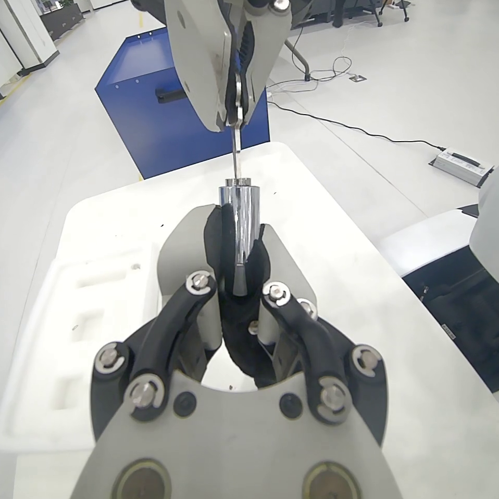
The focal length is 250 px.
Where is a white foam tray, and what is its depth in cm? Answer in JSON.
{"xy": [90, 304], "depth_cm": 40.3}
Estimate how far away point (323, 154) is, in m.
1.60
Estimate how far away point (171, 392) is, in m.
0.06
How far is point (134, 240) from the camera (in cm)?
52.2
